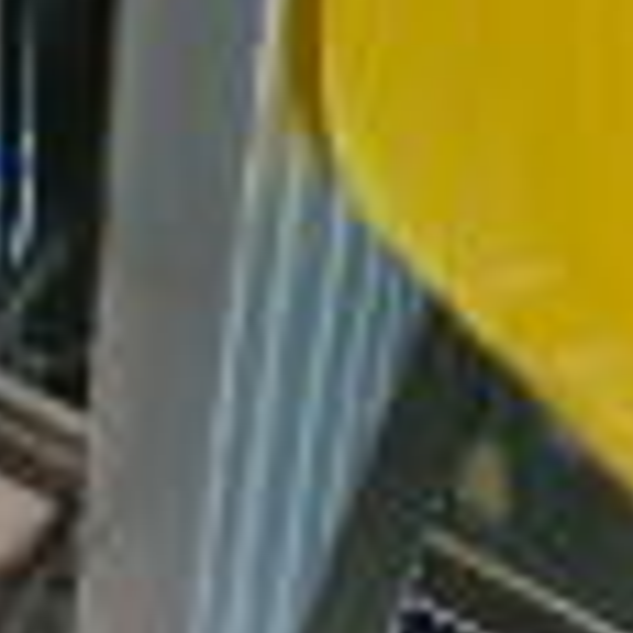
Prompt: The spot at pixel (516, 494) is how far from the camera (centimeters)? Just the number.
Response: 27.2

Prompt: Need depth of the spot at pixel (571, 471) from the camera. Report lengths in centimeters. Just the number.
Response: 27.6

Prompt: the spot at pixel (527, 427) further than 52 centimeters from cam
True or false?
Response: false

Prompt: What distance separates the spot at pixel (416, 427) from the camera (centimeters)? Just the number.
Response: 26.6

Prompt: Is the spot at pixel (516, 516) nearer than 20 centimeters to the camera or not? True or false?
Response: false

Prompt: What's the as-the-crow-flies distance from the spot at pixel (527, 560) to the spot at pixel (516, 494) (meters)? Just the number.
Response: 0.010

